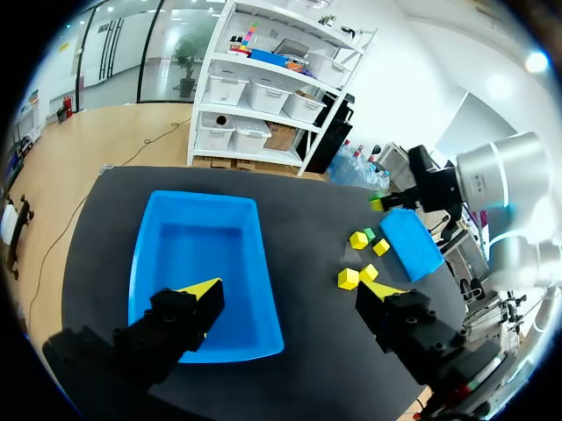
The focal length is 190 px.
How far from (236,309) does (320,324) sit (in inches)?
5.52

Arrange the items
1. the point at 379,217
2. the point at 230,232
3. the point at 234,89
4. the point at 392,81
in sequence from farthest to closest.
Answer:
1. the point at 392,81
2. the point at 234,89
3. the point at 379,217
4. the point at 230,232

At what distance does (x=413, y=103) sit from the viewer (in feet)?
6.09

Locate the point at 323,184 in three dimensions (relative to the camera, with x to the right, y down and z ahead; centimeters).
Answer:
(10.3, -9.1, 55.1)

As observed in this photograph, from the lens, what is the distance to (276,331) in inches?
6.94

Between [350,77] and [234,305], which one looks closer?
[234,305]

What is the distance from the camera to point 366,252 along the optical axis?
16.96 inches

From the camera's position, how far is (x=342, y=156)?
6.110 ft

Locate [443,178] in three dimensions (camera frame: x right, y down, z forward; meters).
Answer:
(0.242, -0.057, 0.211)

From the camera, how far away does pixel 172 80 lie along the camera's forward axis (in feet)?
5.60

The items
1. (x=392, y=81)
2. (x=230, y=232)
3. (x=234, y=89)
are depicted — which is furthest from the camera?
(x=392, y=81)

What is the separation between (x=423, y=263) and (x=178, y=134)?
2.13 metres

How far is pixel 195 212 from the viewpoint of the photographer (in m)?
0.27

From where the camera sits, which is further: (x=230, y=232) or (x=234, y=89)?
(x=234, y=89)

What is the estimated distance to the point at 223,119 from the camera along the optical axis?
1.19 m

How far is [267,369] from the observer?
0.19 m

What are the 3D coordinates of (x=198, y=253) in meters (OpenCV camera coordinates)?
(-0.146, 0.061, 0.264)

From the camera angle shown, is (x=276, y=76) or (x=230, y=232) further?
(x=276, y=76)

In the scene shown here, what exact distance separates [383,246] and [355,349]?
26.9 centimetres

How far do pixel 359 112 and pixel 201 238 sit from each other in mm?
2295

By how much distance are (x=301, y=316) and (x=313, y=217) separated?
9.17 inches

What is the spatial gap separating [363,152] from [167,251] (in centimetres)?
265.6

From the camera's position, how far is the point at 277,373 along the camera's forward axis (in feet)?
0.62
